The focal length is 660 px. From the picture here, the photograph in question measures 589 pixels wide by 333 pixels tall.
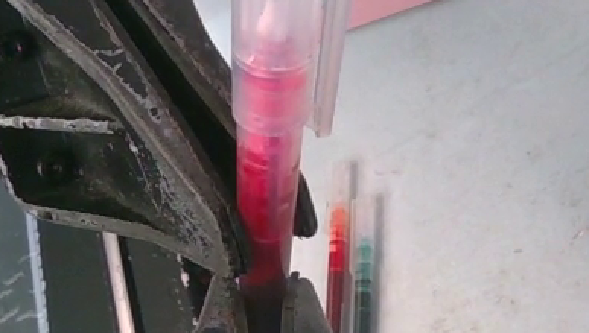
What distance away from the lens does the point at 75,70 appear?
0.142m

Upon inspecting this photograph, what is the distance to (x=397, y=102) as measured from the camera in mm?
395

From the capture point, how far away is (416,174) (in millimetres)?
371

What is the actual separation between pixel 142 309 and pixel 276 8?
37.1 cm

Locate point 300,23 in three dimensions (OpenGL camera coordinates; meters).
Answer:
(0.001, 0.018, -0.083)

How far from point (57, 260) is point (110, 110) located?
14.78 inches

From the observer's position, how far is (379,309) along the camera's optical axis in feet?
1.149

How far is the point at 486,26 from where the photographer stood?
387mm

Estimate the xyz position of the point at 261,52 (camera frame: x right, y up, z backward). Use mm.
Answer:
(-4, 14, -85)

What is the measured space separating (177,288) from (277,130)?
0.340 m

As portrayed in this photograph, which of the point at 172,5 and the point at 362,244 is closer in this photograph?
the point at 172,5

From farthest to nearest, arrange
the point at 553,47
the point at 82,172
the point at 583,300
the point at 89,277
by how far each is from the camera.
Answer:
1. the point at 89,277
2. the point at 553,47
3. the point at 583,300
4. the point at 82,172

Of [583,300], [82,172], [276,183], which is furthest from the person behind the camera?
[583,300]

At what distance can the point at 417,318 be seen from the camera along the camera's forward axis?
33.9 cm

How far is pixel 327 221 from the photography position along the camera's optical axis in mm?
385

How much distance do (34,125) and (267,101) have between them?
7.8cm

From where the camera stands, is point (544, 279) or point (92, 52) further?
point (544, 279)

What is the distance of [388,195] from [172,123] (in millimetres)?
270

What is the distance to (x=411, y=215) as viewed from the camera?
1.191 ft

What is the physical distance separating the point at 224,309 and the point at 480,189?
0.852 ft

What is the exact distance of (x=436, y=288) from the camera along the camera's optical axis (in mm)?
341

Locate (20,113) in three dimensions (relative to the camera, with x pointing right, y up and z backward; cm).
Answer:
(-6.3, 1.2, -14.9)

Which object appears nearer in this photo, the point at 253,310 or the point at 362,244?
the point at 253,310
